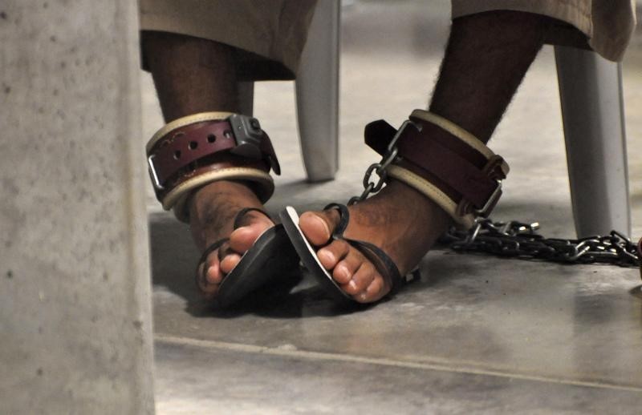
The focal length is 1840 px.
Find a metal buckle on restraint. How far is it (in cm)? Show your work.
Pixel: (246, 135)
Opposite edges: (238, 114), (253, 158)
Size in pixels = √((253 - 238)² + (158 - 114)²) = 46 px
Real size ≈ 5.0 cm
Distance from the camera = focal length × real size / size in pixels = 1840 × 5.0 / 46 = 200.0 cm
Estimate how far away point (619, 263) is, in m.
2.077
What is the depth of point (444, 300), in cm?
193.3
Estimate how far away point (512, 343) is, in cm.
177.7
